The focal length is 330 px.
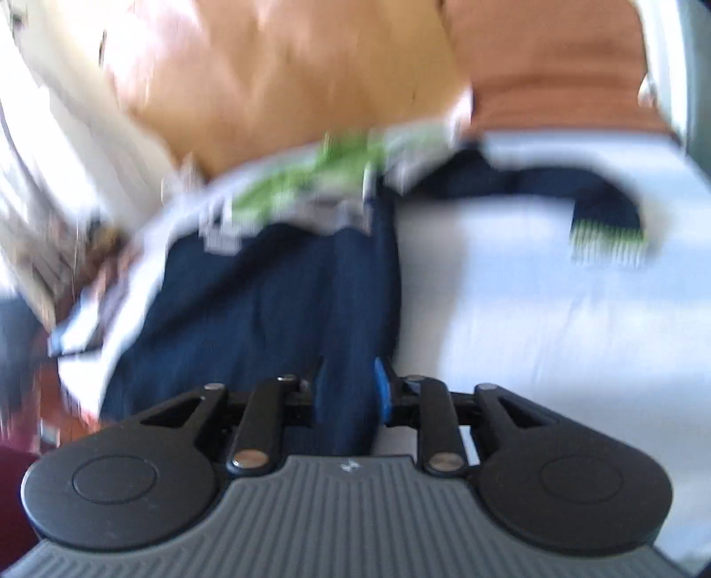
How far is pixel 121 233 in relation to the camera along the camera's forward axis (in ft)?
2.60

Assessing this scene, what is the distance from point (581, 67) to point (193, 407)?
22.10 inches

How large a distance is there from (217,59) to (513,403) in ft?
2.26

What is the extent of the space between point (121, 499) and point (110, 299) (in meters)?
0.58

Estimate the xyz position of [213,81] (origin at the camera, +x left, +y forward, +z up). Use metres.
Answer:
(0.262, 0.526, 0.406)

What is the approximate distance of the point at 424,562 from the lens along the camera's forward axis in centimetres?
3.2

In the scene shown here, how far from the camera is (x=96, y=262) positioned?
70.8 cm

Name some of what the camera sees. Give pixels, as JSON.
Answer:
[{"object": "green cuff", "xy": [607, 238]}]

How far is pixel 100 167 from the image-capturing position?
2.306 ft

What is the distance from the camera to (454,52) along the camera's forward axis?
1.222 feet

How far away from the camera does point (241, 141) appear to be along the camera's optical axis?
613mm

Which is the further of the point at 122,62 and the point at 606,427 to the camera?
the point at 122,62

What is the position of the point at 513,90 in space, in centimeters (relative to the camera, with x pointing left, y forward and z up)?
(-25.0, 38.0, 29.0)

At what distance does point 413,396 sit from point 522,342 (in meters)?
0.11

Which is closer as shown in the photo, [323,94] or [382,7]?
[382,7]

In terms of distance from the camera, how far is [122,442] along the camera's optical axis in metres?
0.05

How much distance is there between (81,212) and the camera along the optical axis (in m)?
0.78

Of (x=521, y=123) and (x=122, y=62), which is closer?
(x=521, y=123)
